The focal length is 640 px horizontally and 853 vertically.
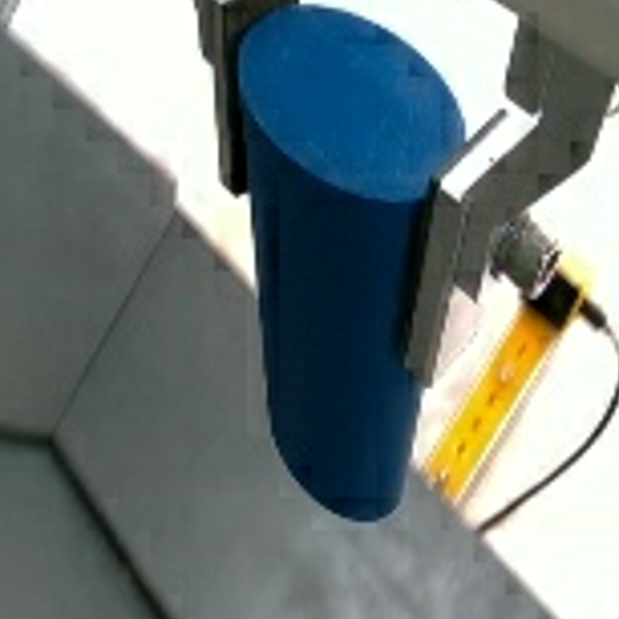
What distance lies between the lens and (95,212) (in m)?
0.50

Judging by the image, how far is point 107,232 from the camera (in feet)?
1.67

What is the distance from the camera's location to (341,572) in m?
0.42

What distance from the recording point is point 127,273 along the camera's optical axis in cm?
52.8

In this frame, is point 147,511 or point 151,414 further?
point 151,414

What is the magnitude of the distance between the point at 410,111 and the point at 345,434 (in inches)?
2.27

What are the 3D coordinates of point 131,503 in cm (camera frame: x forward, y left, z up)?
(41.8, 12.0, -9.8)

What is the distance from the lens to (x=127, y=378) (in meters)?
0.48

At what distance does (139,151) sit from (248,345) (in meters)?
0.17

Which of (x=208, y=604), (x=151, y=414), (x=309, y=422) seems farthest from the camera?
(x=151, y=414)

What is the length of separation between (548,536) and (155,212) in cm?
40.1

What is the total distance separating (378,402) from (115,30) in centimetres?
77.5

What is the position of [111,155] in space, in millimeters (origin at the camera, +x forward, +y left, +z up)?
(523, 162, 94)

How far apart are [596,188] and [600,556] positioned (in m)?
0.24

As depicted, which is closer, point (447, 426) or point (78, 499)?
point (78, 499)

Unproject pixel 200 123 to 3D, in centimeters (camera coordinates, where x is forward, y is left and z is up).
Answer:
(73.7, 12.5, 15.9)

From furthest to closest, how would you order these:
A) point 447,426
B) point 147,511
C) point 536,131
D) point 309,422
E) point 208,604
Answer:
point 447,426, point 147,511, point 208,604, point 309,422, point 536,131

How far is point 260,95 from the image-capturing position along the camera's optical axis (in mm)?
124

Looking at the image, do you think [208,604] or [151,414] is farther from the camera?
[151,414]

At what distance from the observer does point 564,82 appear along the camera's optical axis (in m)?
0.09

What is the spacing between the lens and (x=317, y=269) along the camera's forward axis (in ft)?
0.40

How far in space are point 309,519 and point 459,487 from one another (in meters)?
0.15

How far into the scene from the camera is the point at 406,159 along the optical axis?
0.387 feet
